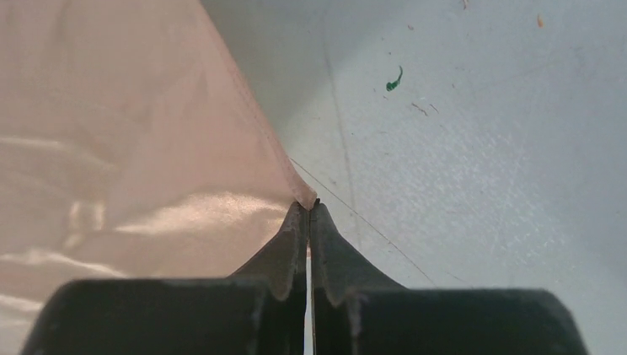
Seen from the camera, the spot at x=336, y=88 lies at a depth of 178 millimeters.
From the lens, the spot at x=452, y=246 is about 211 millimeters away.
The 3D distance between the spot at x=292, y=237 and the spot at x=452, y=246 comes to 138 millimeters.
